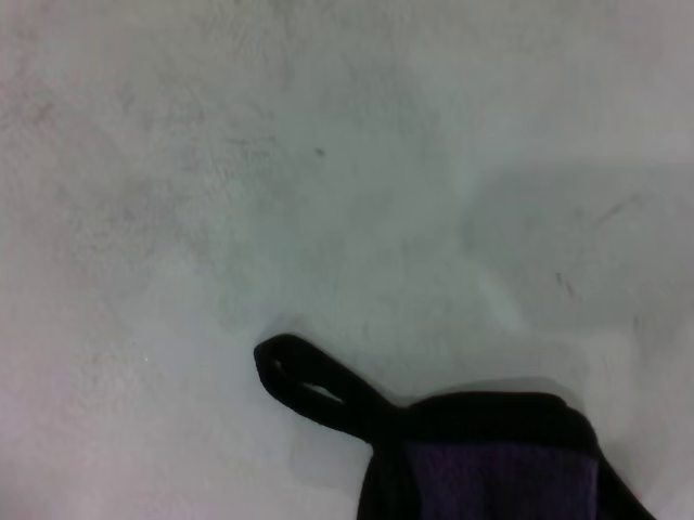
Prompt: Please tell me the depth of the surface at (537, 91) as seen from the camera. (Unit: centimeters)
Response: From the viewpoint of this photo, the surface at (537, 91) is 21.0 centimeters away.

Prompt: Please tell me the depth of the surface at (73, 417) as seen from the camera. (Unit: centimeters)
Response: From the viewpoint of this photo, the surface at (73, 417) is 18.7 centimeters away.

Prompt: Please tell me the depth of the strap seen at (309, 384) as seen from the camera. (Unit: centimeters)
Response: From the viewpoint of this photo, the strap seen at (309, 384) is 19.5 centimeters away.

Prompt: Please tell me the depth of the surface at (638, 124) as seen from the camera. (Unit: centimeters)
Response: From the viewpoint of this photo, the surface at (638, 124) is 21.2 centimeters away.

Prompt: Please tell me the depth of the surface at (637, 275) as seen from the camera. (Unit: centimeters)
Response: From the viewpoint of this photo, the surface at (637, 275) is 20.9 centimeters away.

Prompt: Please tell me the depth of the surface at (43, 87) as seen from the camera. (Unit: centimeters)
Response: From the viewpoint of this photo, the surface at (43, 87) is 19.4 centimeters away.

